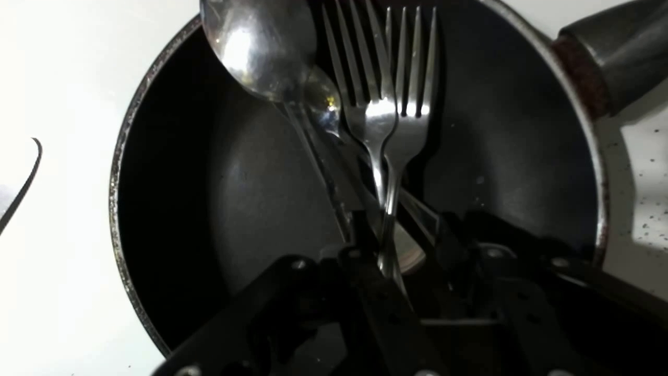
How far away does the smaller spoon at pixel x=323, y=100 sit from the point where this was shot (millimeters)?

Somewhere near 170 millimeters.

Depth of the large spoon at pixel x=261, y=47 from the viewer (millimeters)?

152 millimeters or so.

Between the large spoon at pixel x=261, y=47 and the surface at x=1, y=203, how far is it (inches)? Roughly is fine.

roughly 7 inches

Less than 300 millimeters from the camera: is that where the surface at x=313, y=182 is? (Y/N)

Y.

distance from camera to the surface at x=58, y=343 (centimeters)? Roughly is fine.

The camera is 21 centimeters from the surface at x=58, y=343.

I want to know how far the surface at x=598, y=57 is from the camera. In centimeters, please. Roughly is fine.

It's about 15 centimeters away.

